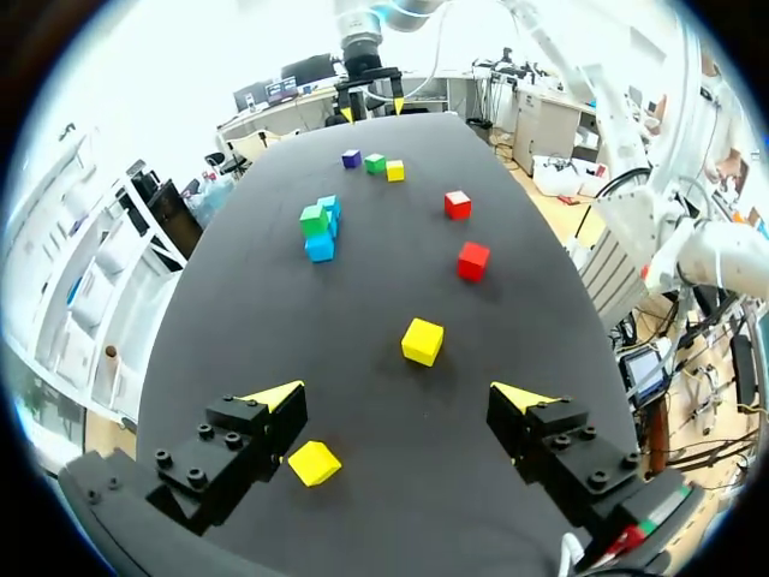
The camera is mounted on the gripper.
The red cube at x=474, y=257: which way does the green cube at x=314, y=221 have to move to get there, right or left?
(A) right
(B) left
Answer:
(A) right
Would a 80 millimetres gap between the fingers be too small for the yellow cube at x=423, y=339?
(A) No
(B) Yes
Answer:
(A) No
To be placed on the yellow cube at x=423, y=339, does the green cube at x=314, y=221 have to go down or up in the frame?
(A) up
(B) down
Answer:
(B) down
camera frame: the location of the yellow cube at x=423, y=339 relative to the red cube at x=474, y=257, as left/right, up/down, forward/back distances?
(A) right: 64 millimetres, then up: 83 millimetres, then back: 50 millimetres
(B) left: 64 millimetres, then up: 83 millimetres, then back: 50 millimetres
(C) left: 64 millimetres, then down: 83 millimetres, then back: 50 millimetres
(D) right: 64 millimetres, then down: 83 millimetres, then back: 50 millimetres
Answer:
(C) left: 64 millimetres, then down: 83 millimetres, then back: 50 millimetres
